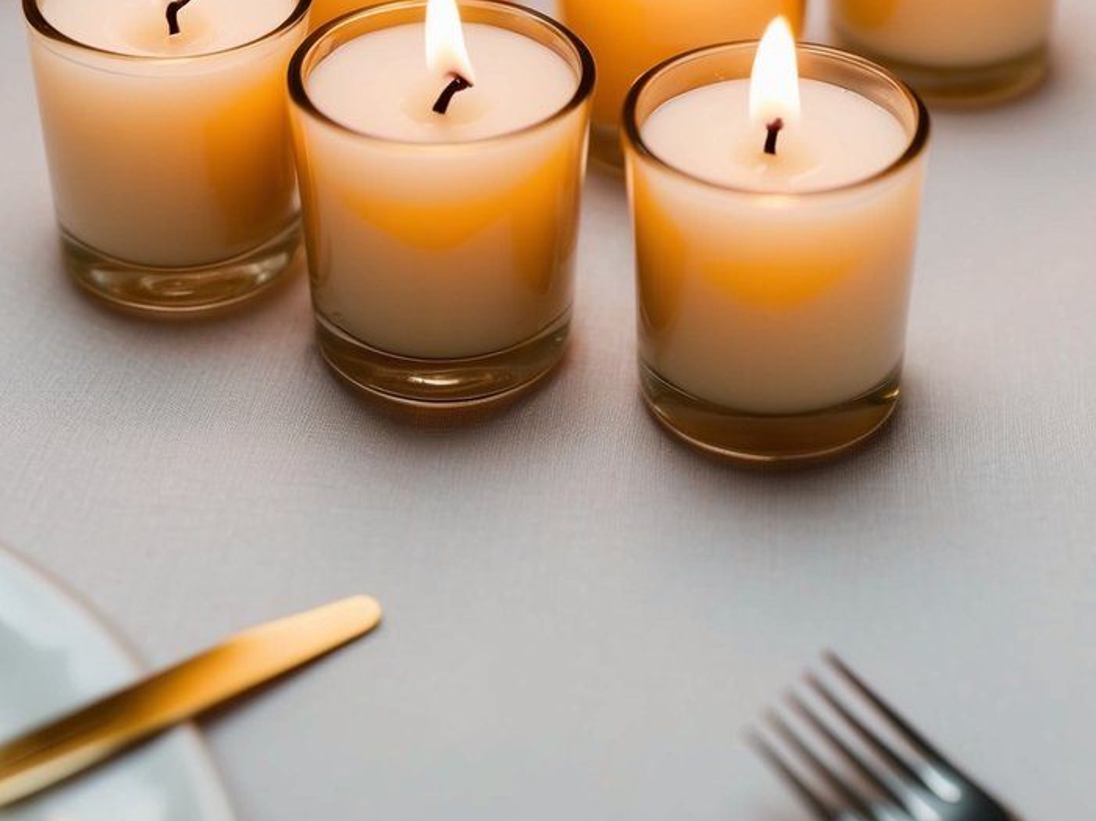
Please work out how wide the clear glass votive holder at (771, 279) is. A rough figure will do.

The clear glass votive holder at (771, 279): about 5 centimeters.

Depth estimate for the clear glass votive holder at (771, 279), please. A rough figure will do.

About 63 centimeters from the camera.

How far does the camera sit from the gold knife at (166, 701)? A rough figure will do.

I'd say 58 centimeters.

How long is the clear glass votive holder at (771, 279) from one end to the other? A rough figure will do.

Approximately 8 centimeters.

